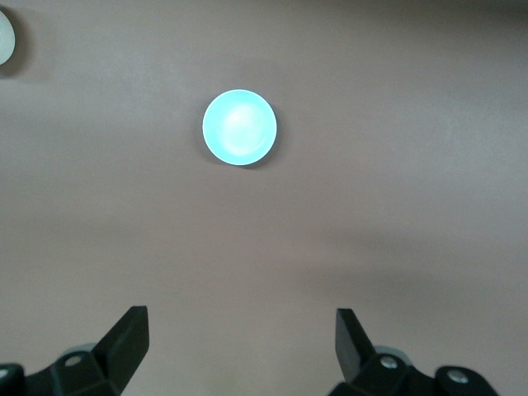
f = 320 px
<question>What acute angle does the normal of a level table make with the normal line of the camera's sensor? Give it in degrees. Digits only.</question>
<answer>8</answer>
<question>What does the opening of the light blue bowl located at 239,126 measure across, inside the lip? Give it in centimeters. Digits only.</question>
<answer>11.1</answer>
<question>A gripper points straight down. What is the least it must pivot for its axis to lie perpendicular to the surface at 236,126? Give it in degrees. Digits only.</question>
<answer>1</answer>
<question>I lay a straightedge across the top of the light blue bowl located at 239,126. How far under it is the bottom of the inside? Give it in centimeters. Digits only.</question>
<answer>2.5</answer>
